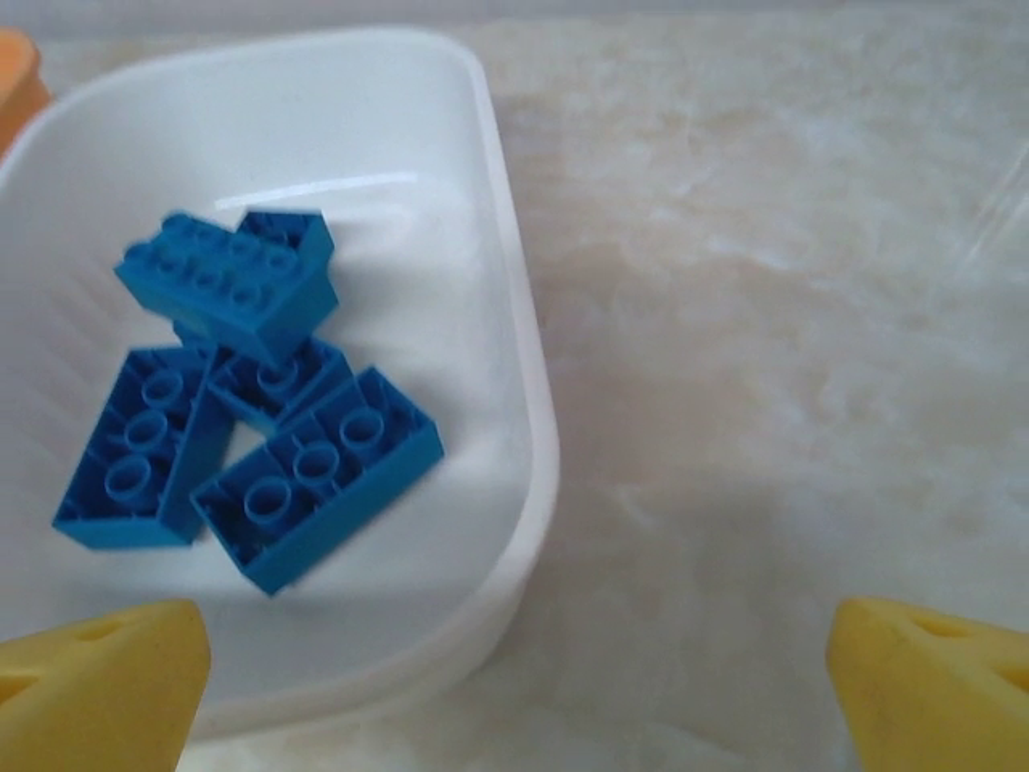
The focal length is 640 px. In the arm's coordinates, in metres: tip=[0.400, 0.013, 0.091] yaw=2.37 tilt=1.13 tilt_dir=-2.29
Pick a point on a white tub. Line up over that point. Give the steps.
White tub: at (524, 402)
Where the gripper would land: (547, 736)
Offset right in the picture ≈ 0.000 m
Offset up in the picture ≈ 0.054 m
Picture right, in the arm's axes = (cos(yaw), sin(yaw)) = (cos(2.37), sin(2.37)) = (-0.717, 0.697)
Picture up, in the arm's axes = (-sin(yaw), cos(yaw)) = (-0.697, -0.717)
Move = offset right × picture right + offset up × picture up = 0.000 × (-0.717, 0.697) + 0.054 × (-0.697, -0.717) = (-0.038, -0.039) m
Target = tip + move = (0.400, 0.013) + (-0.038, -0.039) = (0.362, -0.026) m
Length of the move = √((-0.038)² + (-0.039)²) = 0.054 m
Already lined up (within 0.02 m)? 0.054 ≥ 0.02, so no
